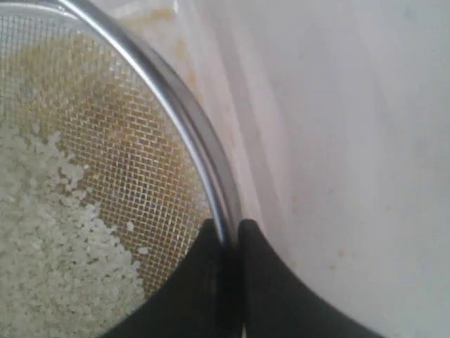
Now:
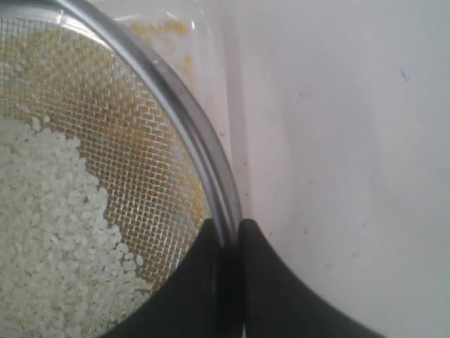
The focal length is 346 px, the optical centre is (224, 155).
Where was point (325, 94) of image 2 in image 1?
[332, 45]
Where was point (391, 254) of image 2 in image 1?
[428, 205]
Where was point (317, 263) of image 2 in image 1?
[348, 224]
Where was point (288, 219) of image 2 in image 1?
[311, 183]
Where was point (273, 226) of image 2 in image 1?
[296, 192]
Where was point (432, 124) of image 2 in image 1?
out of view
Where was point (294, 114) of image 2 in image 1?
[302, 72]
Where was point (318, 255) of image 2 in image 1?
[348, 217]
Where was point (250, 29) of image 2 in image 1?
out of view
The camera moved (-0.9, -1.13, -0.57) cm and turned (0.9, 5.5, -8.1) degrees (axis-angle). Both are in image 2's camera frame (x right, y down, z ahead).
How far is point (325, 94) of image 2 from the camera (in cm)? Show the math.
Match in image 1: (332, 45)
Lens distortion: small
With the camera's turn undone = (332, 45) rotated by (-0.9, -5.5, 8.1) degrees = (310, 67)
Parallax in y = 67 - 94 = -27 px
Pixels from centre = 67 - 155 = -88 px
Depth = (focal length * move down - pixels from centre * move ahead) / parallax = (346 * (-1.13) - (-88) * (-0.57)) / (-27) = (-390.98 - 50.16) / (-27) = -441.14 / (-27) = 16.3 cm
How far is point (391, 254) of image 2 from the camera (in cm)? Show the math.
Match in image 1: (428, 205)
Lens distortion: small
With the camera's turn undone = (428, 205) rotated by (-0.9, -5.5, 8.1) degrees = (377, 233)
Parallax in y = 233 - 254 = -21 px
Pixels from centre = 233 - 155 = 78 px
Depth = (focal length * move down - pixels from centre * move ahead) / parallax = (346 * (-1.13) - 78 * (-0.57)) / (-21) = (-390.98 - (-44.46)) / (-21) = -346.52 / (-21) = 16.5 cm
